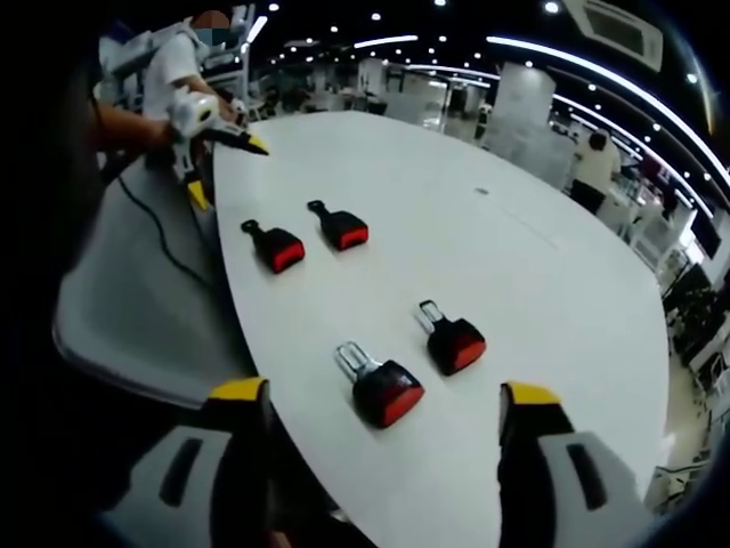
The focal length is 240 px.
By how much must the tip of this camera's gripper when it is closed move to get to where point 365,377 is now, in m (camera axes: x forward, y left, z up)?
(0.069, 0.010, -0.022)

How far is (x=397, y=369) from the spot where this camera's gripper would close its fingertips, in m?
0.074

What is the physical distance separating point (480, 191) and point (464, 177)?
9.0 centimetres

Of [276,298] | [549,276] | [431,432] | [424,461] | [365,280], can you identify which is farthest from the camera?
[549,276]

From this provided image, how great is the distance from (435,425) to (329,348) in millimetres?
128

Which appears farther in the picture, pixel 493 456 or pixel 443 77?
pixel 443 77

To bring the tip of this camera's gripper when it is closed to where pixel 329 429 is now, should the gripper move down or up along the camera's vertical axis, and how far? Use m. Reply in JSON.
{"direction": "down", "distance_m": 0.068}

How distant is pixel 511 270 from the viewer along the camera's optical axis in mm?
349

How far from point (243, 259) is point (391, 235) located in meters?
0.228

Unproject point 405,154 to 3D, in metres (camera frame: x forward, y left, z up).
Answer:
(0.716, -0.108, 0.410)

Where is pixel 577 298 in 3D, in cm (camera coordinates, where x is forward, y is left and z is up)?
(32.1, -37.2, -3.5)

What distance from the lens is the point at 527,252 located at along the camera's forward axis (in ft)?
1.286

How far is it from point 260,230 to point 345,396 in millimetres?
288

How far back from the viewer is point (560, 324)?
0.278 metres

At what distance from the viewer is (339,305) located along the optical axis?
0.273 meters

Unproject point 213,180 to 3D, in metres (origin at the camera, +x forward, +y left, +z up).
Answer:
(0.526, 0.443, 0.274)

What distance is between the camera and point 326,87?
3305 millimetres

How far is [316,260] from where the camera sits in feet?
1.052

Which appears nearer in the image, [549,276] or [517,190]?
[549,276]

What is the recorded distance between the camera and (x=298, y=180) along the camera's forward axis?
1.657ft

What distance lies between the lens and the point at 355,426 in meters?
0.183

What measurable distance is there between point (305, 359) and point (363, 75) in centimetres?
481.9

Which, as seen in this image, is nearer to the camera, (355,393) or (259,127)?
(355,393)

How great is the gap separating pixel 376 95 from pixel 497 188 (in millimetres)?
4298

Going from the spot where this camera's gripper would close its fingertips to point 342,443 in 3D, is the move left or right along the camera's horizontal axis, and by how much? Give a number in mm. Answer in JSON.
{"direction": "left", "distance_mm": 30}

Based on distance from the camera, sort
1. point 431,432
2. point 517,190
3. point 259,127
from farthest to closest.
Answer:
point 259,127
point 517,190
point 431,432

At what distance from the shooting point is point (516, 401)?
0.231ft
